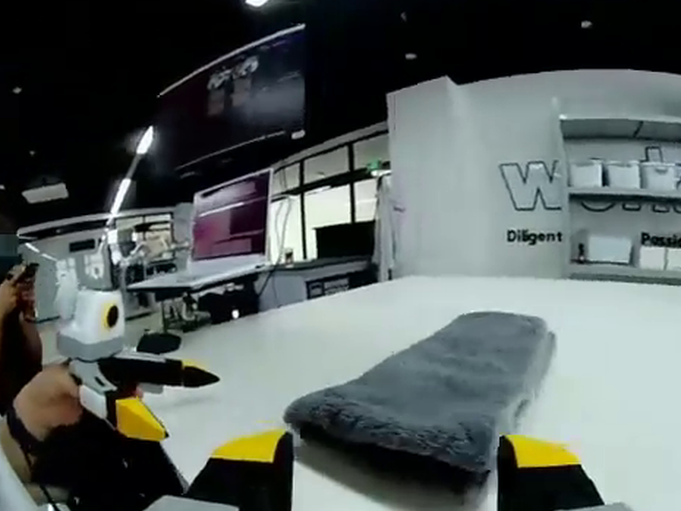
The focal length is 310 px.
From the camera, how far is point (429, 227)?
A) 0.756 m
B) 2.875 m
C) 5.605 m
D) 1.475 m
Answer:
B
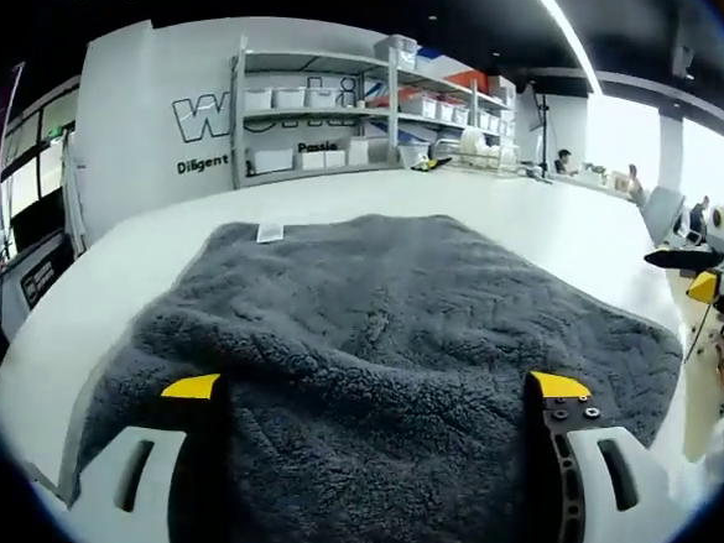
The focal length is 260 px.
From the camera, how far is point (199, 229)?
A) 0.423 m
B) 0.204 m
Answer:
A
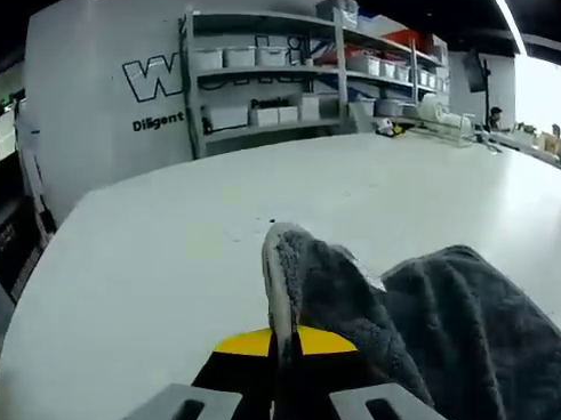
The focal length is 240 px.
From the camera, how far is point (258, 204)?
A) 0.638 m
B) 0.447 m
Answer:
B
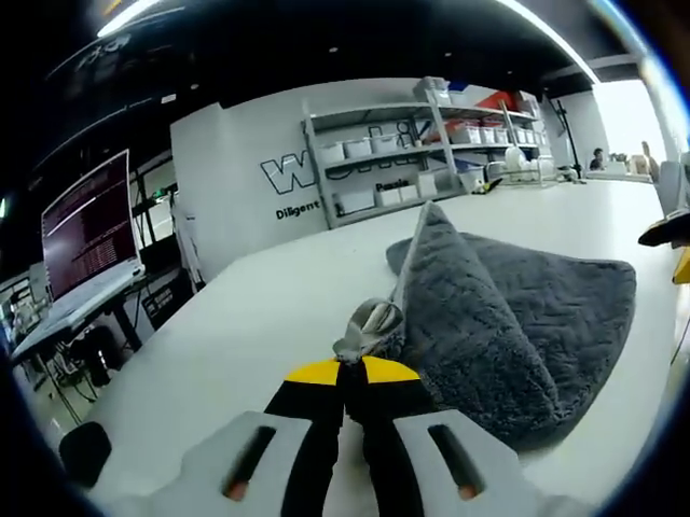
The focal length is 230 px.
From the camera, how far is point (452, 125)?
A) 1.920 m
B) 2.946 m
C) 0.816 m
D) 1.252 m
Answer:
B
